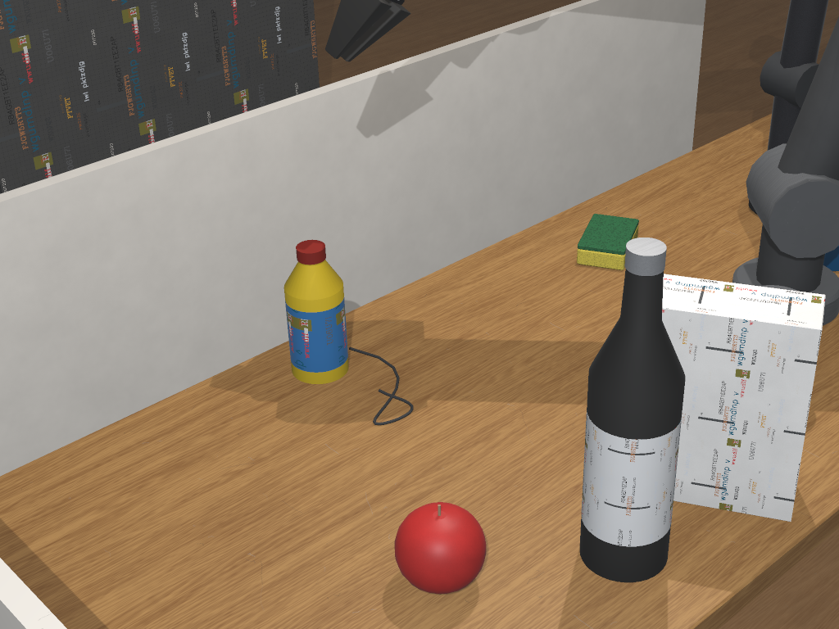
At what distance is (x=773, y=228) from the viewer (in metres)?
1.342

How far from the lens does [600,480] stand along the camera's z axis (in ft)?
3.364

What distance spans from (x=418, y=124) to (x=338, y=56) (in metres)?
0.567

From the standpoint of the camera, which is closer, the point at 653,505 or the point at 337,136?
the point at 653,505

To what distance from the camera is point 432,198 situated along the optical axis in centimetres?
190.6

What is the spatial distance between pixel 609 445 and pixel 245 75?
2317 millimetres

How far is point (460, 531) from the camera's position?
3.376 ft

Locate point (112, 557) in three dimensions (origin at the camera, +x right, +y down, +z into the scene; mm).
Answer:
(-270, 214, 1110)

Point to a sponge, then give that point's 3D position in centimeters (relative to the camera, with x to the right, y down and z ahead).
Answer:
(606, 241), at (22.8, -8.9, 153.7)

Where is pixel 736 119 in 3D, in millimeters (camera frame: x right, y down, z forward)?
(974, -599, 3880)

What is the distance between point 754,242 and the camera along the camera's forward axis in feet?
5.189

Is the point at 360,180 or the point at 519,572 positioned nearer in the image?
the point at 519,572

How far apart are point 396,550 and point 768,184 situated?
60.7 centimetres

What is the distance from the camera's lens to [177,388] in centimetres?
170.0

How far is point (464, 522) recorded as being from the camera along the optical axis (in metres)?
1.036

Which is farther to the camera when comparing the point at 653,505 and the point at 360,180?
the point at 360,180

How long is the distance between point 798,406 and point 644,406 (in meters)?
0.173

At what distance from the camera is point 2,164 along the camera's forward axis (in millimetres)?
2774
